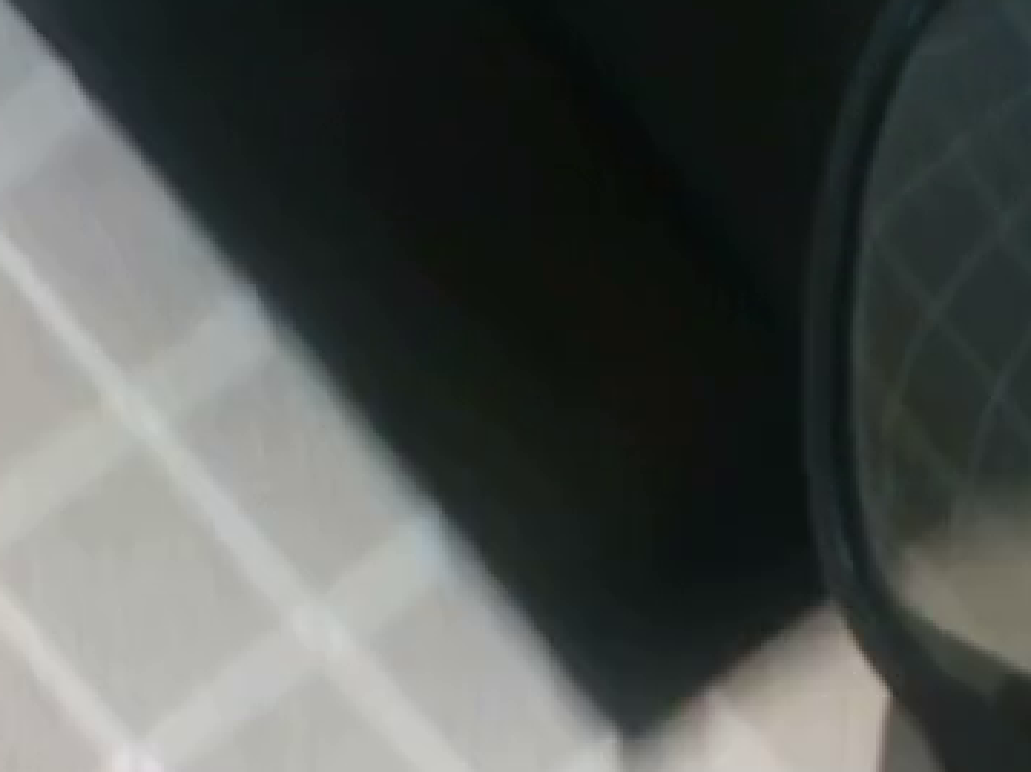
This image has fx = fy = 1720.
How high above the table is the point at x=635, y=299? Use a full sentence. Relative to the table, the height of the point at x=635, y=299 is 0mm.
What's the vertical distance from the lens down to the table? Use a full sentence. The lens's height over the table is 268mm.
